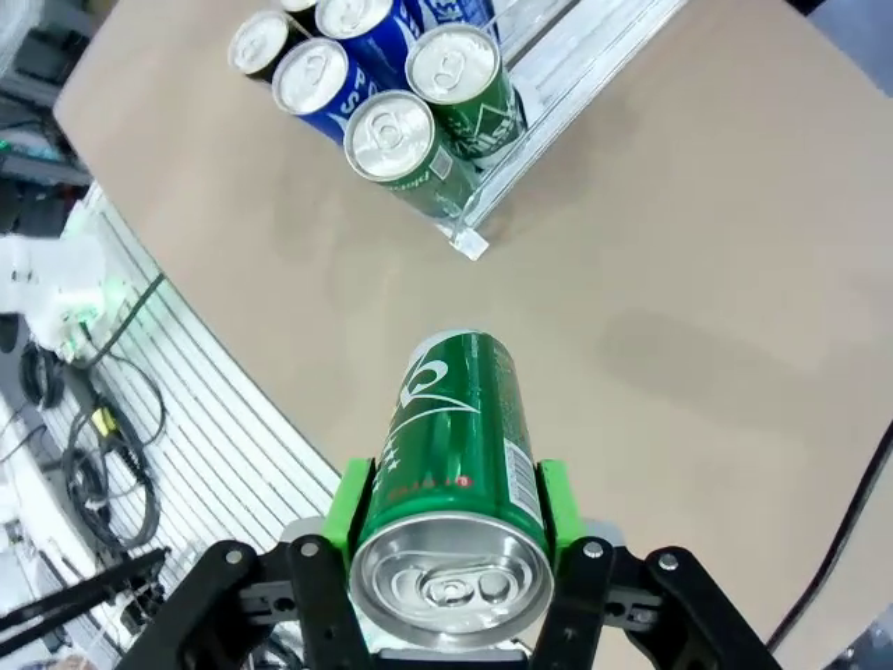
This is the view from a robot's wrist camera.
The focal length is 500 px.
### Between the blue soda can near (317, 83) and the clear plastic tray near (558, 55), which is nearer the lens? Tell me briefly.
Should be the blue soda can.

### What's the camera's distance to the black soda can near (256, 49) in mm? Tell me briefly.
291 millimeters from the camera.

